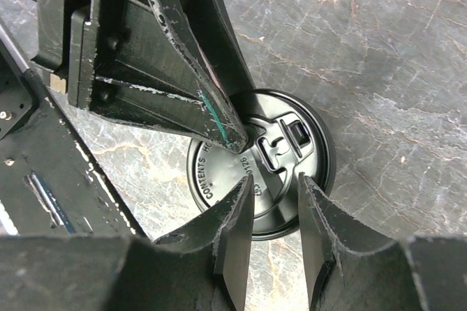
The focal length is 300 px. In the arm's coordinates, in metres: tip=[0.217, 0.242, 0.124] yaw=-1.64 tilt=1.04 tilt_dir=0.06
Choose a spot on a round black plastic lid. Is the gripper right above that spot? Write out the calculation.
Round black plastic lid: pixel (290, 150)
Spot straight below the gripper: (281, 182)
Offset right in the picture ~ 0.006 m
Offset up in the picture ~ 0.017 m
Picture right, in the arm's axes = (cos(yaw), sin(yaw)) = (cos(-1.64), sin(-1.64)) = (-0.069, -0.998)
Picture up, in the arm's axes = (-sin(yaw), cos(yaw)) = (0.998, -0.069)
Move = offset right * picture right + offset up * picture up = 0.006 * (-0.069, -0.998) + 0.017 * (0.998, -0.069) = (0.017, -0.007) m
Goal = tip + move = (0.217, 0.242) + (0.017, -0.007) = (0.234, 0.235) m
Distance to move = sqrt(0.017**2 + (-0.007)**2) = 0.018 m
Lined up (within 0.02 m)? 0.018 < 0.02, so yes
